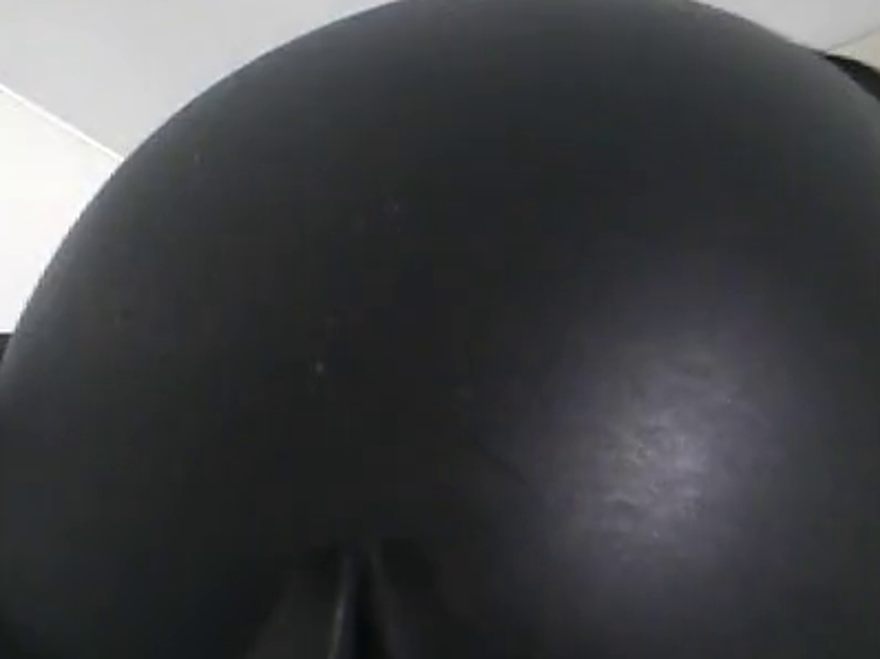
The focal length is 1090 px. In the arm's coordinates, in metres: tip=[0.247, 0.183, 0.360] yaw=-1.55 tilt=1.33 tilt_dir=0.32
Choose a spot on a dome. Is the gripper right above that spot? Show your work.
Dome: at (542, 288)
Spot straight below the gripper: (354, 620)
Error right in the picture ≈ 0.037 m
Error up in the picture ≈ 0.018 m
Picture right, in the arm's axes = (cos(yaw), sin(yaw)) = (cos(-1.55), sin(-1.55)) = (0.021, -1.000)
Picture up, in the arm's axes = (-sin(yaw), cos(yaw)) = (1.000, 0.021)
Move = error right × picture right + error up × picture up = 0.037 × (0.021, -1.000) + 0.018 × (1.000, 0.021) = (0.019, -0.037) m
Goal = tip + move = (0.247, 0.183) + (0.019, -0.037) = (0.266, 0.146) m
Length of the move = √(0.019² + (-0.037)²) = 0.042 m
Lined up (within 0.02 m)? 0.042 ≥ 0.02, so no
